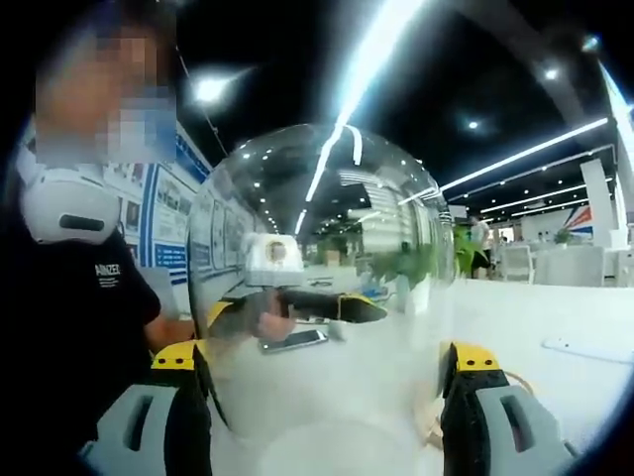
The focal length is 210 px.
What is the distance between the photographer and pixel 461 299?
67.7 cm

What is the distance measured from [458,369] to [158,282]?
1.67 m

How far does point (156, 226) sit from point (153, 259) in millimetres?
316

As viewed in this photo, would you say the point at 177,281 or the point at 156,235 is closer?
the point at 156,235

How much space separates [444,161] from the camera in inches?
131.53

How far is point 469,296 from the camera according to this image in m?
0.71

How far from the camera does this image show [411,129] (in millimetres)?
2666

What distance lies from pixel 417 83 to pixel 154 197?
122.23 inches

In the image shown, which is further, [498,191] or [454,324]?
[498,191]

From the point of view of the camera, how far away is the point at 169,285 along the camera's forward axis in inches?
48.96

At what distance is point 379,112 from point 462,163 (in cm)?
216.5

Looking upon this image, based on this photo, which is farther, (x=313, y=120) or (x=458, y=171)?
(x=458, y=171)

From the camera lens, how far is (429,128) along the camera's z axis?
8.392 ft

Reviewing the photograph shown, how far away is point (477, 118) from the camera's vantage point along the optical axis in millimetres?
2044

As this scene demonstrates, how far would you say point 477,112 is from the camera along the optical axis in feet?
6.32

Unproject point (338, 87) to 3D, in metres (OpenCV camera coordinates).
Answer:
(0.143, -1.830, 1.938)

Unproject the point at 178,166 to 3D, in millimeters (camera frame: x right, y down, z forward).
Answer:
(-1735, -929, 1893)
